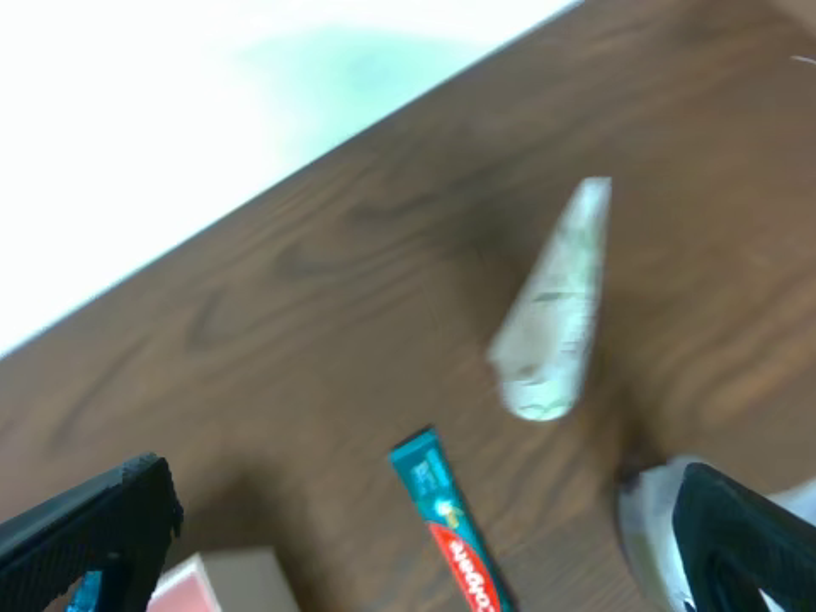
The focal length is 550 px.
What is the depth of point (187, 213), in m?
0.45
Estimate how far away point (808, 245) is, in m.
0.38
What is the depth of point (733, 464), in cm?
34.1
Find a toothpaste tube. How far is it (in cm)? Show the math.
Location: (419, 461)
Edge pixels: (433, 536), (472, 519)
Apparent size = √((472 − 433)² + (536 − 519)²) = 43 px
Real size ≈ 2.7 cm
Distance from the camera = focal length × real size ÷ apparent size = 550 × 2.7 ÷ 43 = 34.5 cm
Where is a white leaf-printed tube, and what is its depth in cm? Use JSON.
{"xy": [541, 349], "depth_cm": 21.8}
